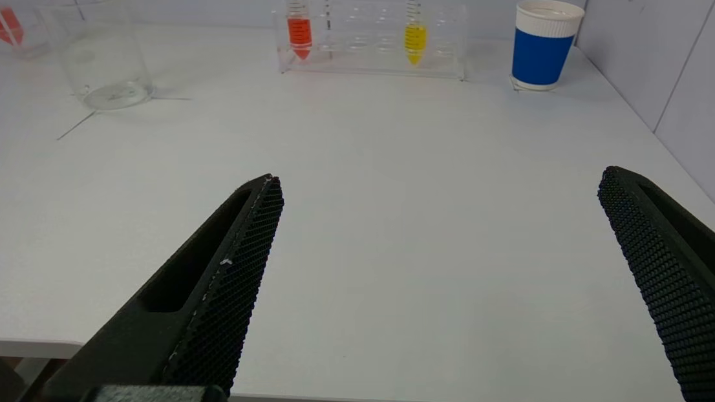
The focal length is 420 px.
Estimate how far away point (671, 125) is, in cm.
42.0
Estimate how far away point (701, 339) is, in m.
0.079
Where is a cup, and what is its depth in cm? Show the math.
Pixel: (547, 23)
Edges: (544, 90), (551, 0)
Span in the image = √((551 − 544)² + (90 − 0)²) = 90 px
True span ≈ 10.8 cm
Depth = focal length × true span / span in the image = 420 × 10.8 / 90 = 50.4 cm
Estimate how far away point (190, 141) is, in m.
0.397
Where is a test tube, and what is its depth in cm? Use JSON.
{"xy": [415, 26], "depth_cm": 51.4}
